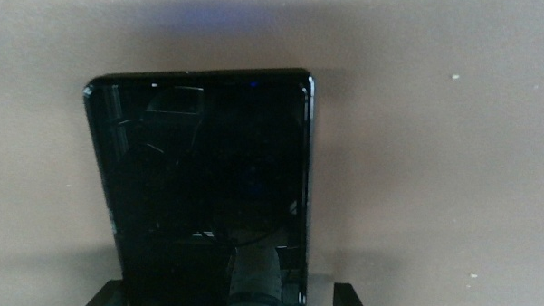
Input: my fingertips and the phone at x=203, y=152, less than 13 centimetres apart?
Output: yes
